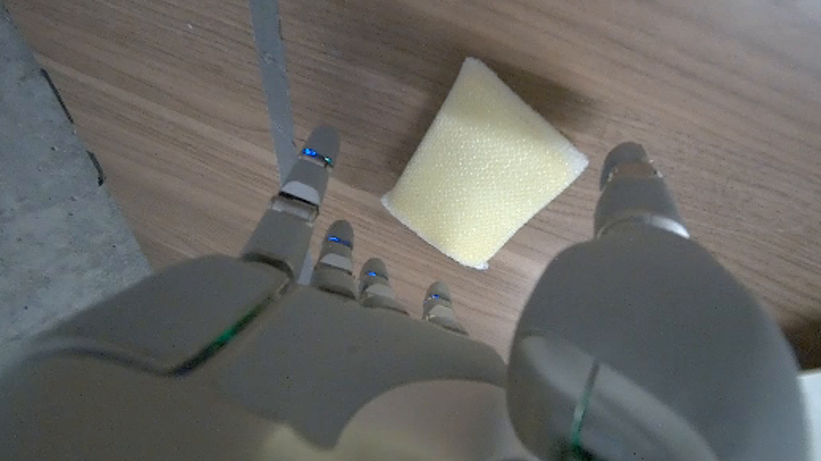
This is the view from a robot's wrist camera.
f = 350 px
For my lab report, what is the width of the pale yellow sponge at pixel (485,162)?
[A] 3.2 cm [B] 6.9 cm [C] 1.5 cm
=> B
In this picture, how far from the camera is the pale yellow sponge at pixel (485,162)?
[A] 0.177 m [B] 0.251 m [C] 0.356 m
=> A
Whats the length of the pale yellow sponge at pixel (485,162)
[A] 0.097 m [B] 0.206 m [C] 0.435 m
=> A
